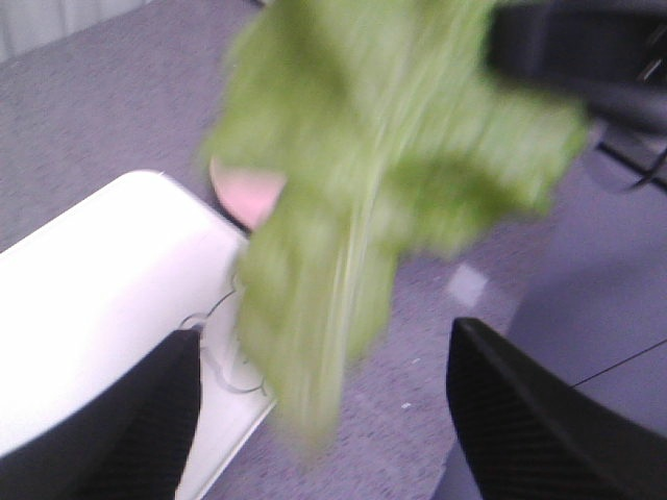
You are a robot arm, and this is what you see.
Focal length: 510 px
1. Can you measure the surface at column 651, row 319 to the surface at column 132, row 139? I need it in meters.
1.075 m
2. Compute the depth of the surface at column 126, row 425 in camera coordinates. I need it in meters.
0.076 m
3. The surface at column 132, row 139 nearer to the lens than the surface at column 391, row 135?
nope
